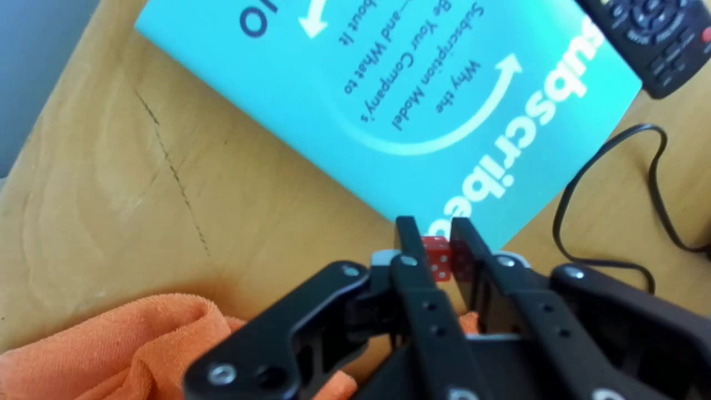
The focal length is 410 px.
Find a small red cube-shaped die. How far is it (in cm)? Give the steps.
Pixel: (435, 243)
Edges: (434, 236), (446, 281)
Span in the image = sqrt((446 - 434)^2 + (281 - 236)^2) = 47 px
Real span: about 1.9 cm
Distance = focal length * real span / span in the image = 410 * 1.9 / 47 = 16.6 cm
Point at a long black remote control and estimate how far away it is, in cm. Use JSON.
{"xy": [655, 29], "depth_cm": 23.3}
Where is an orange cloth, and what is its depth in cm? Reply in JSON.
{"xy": [119, 357], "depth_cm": 26.5}
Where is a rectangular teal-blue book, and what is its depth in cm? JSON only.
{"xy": [450, 101], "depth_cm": 22.8}
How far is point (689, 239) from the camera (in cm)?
31.1
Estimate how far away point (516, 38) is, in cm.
22.2
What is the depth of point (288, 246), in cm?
26.9
